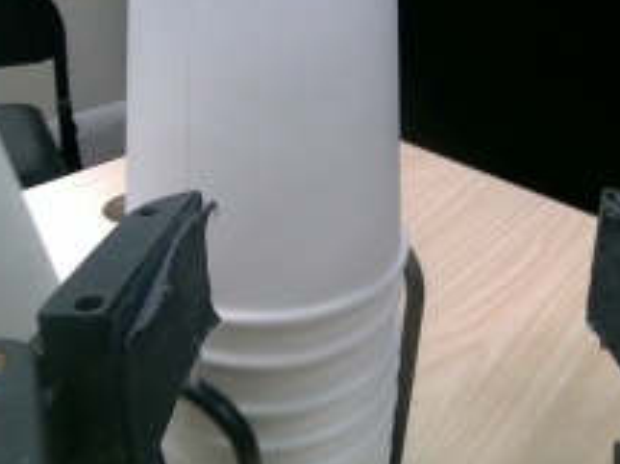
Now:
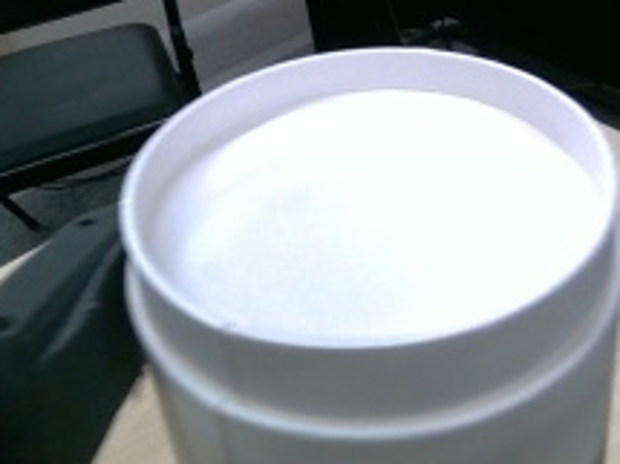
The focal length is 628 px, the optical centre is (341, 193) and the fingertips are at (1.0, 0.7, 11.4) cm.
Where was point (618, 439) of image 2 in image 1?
[447, 351]
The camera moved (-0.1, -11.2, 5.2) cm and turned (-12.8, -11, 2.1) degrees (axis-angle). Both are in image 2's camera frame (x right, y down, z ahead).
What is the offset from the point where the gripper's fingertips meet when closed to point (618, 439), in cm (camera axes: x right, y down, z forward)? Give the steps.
In image 1: (447, 351)
Lens distortion: small
With the camera's turn undone = (447, 351) rotated by (12.8, 11, -2.1) degrees = (575, 205)
Disparity in y = 205 − 439 = -234 px
Pixels from centre = 205 − 193 = 12 px
Depth = (focal length × move down − pixels from centre × move ahead) / disparity = (628 × (-11.2) − 12 × 5.2) / (-234) = (-7033.6 − 62.4) / (-234) = -7096 / (-234) = 30.3 cm
Right of the camera ≈ 13.5 cm
Down from the camera ≈ 12.0 cm
From the fingertips = (right, down, depth) − fingertips = (13.5, 12.0, 30.3) − (1.0, 0.7, 11.4) = (12.5, 11.3, 18.9) cm
Would closing now pinch that exact spot? no
